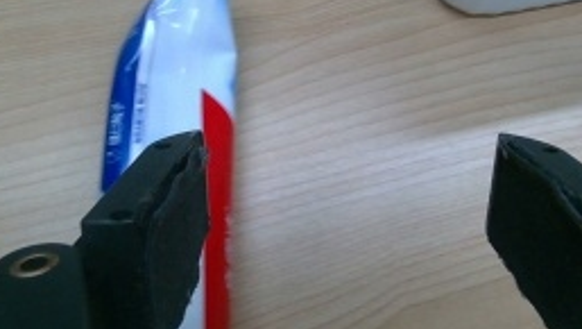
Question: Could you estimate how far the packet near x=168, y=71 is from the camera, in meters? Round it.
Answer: 0.17 m

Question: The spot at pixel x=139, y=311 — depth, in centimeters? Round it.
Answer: 7 cm

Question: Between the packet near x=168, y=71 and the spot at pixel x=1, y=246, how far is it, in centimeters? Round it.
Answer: 9 cm

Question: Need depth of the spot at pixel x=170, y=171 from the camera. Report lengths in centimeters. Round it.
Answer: 8 cm

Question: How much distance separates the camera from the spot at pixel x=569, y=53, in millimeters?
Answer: 213 mm

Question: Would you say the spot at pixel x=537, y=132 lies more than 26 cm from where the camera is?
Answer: no

